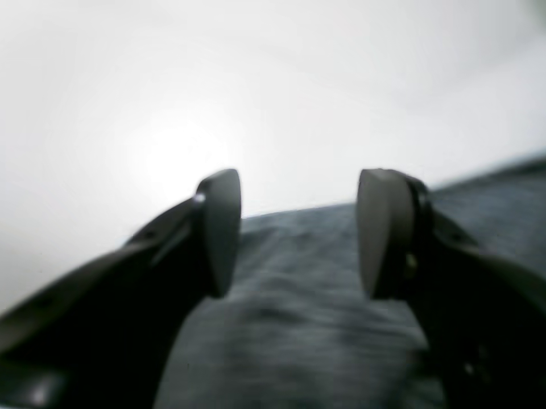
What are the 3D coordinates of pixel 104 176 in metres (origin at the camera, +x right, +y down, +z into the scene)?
(-0.118, -0.019, 0.230)

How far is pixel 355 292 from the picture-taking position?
205mm

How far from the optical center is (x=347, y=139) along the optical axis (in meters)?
0.26

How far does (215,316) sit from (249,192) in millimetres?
89

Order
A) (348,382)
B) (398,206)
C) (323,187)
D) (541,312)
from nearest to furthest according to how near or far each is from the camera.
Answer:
(541,312)
(398,206)
(348,382)
(323,187)

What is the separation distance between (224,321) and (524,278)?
178mm

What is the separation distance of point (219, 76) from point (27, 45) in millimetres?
158

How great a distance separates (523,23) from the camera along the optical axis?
0.34 meters

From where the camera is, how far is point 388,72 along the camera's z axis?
29.4 centimetres

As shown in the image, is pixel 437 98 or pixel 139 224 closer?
pixel 139 224

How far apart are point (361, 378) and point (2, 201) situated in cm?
26.0

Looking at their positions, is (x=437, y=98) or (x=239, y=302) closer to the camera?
(x=239, y=302)

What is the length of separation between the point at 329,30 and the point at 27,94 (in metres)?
0.27

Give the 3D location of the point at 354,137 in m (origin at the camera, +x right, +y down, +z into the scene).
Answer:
(0.071, -0.057, 0.261)

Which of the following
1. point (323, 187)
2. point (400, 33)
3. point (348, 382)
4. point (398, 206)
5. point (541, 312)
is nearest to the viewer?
point (541, 312)

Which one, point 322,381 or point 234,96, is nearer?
point 322,381

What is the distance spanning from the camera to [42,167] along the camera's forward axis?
232 mm

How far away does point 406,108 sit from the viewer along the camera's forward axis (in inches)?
10.98

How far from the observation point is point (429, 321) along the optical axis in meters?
0.08

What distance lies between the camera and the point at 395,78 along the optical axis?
0.29 metres

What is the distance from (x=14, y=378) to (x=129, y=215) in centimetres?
18.8

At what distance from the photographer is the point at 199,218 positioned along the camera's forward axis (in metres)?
0.09

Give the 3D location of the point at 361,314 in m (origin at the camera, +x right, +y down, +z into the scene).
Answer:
(0.059, 0.074, 0.200)
